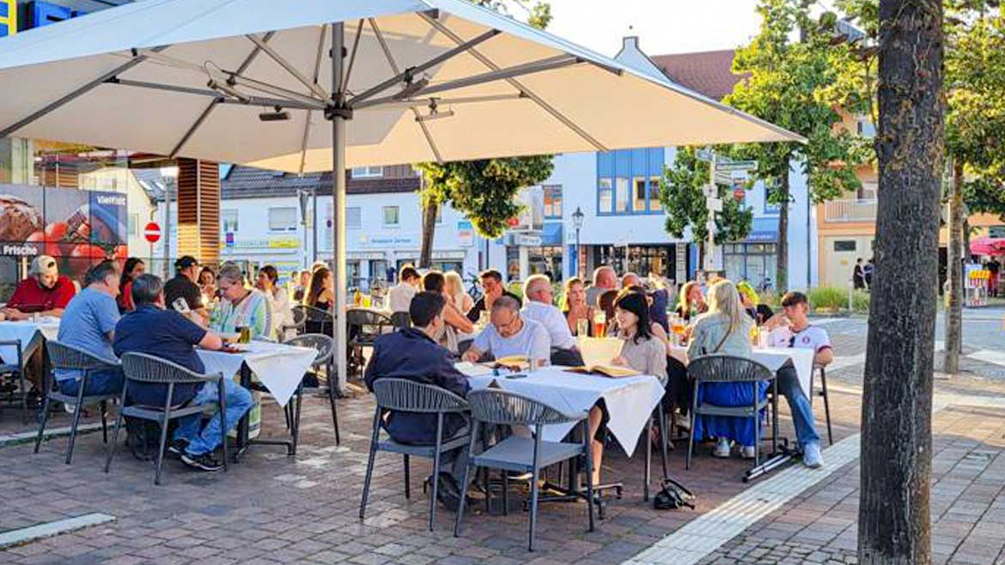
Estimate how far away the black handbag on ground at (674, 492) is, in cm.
607.0
